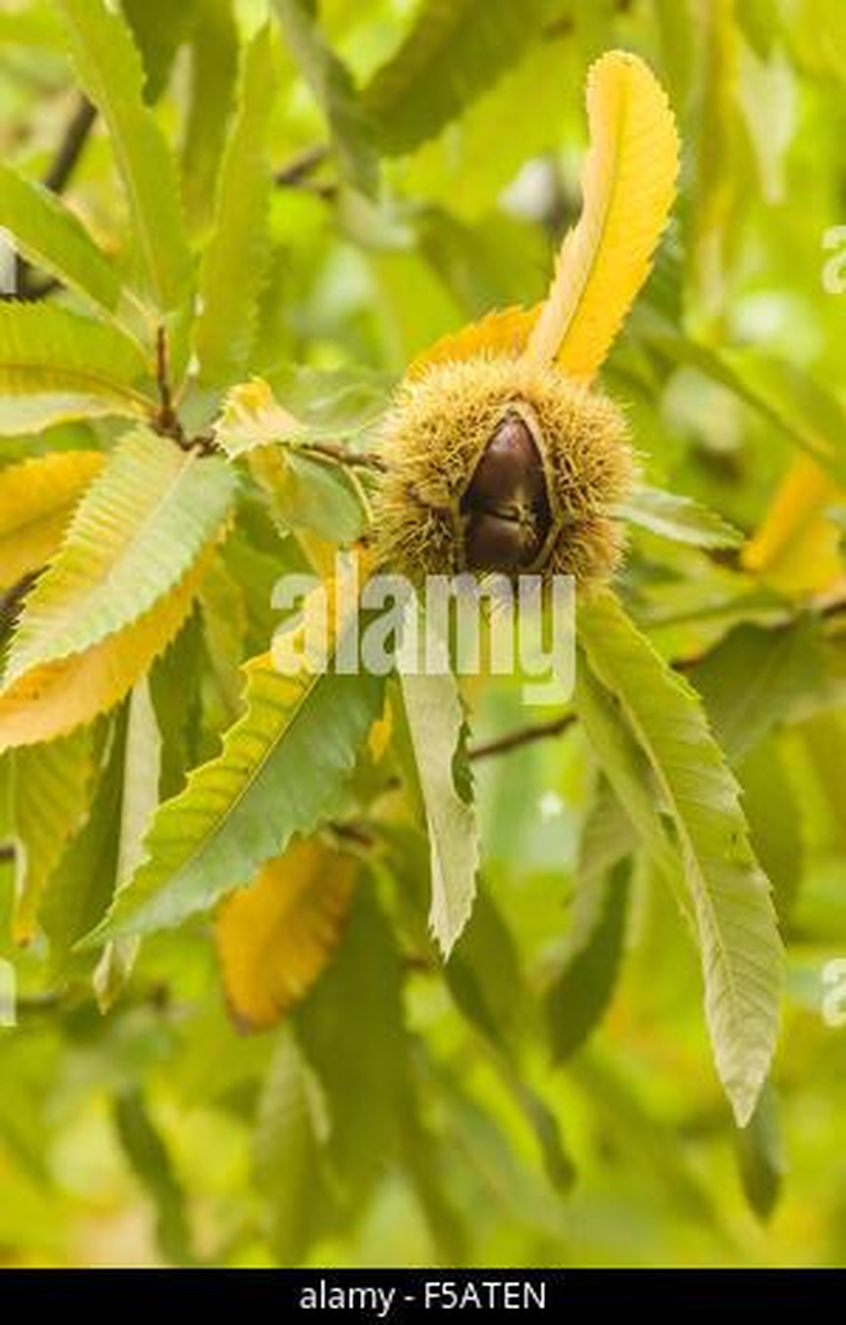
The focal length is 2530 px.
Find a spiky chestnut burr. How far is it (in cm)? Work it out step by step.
Pixel: (500, 475)
Edge pixels: (387, 469), (633, 477)
Span in the image = √((633 - 387)² + (477 - 469)²) = 246 px
True span ≈ 5.7 cm
Distance from the camera = focal length · true span / span in the image = 2530 · 5.7 / 246 = 58.6 cm
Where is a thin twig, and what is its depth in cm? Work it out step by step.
Pixel: (164, 393)
Edge pixels: (156, 328), (179, 444)
Span in the image = √((179 - 156)² + (444 - 328)²) = 118 px
True span ≈ 3.2 cm
Distance from the camera = focal length · true span / span in the image = 2530 · 3.2 / 118 = 68.6 cm
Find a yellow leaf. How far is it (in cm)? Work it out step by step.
Pixel: (610, 215)
Edge pixels: (573, 376), (641, 60)
Span in the image = √((641 - 573)² + (376 - 60)²) = 323 px
True span ≈ 7.7 cm
Distance from the camera = focal length · true span / span in the image = 2530 · 7.7 / 323 = 60.3 cm
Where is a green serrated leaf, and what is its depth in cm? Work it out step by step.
Pixel: (700, 849)
Edge pixels: (604, 590), (745, 1120)
Span in the image = √((745 - 604)² + (1120 - 590)²) = 548 px
True span ≈ 12.9 cm
Distance from the camera = focal length · true span / span in the image = 2530 · 12.9 / 548 = 59.6 cm
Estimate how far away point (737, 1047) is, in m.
0.59
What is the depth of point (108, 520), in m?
0.60
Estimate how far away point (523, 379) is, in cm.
58.6
